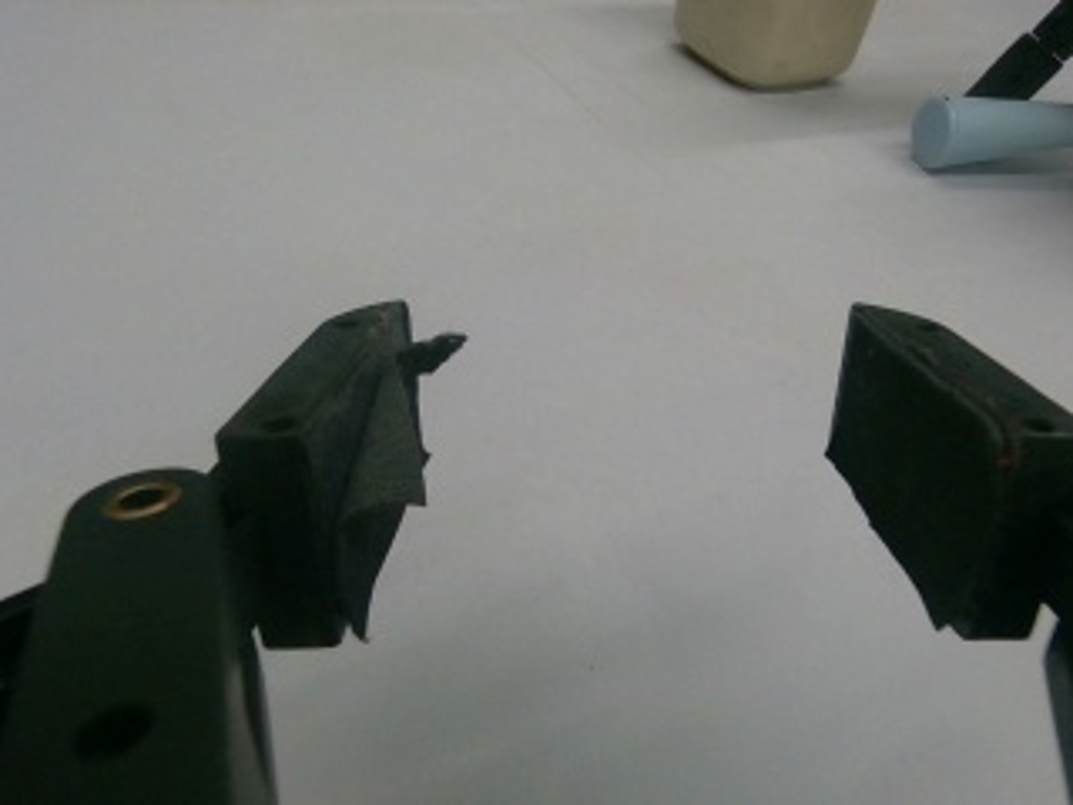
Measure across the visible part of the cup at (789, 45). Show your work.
Actual size ≈ 9.1 cm
Opposite edges: (682, 45), (860, 45)
Size in pixels = 860 - 682 = 178 px
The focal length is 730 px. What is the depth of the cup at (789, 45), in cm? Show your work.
Distance from the camera = focal length · actual size / size in pixels = 730 · 9.1 / 178 = 37.3 cm
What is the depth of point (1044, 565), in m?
0.079
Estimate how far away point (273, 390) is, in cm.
8.3
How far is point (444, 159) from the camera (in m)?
0.280
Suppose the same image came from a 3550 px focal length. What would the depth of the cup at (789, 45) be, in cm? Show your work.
Distance from the camera = focal length · actual size / size in pixels = 3550 · 9.1 / 178 = 181.5 cm
